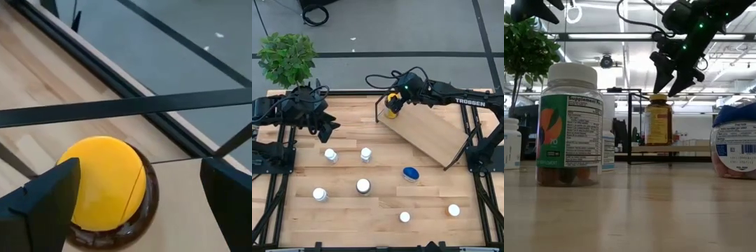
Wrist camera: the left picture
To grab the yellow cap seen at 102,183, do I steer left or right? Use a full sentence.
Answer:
For alignment with the yellow cap seen at 102,183, the direction of travel is left.
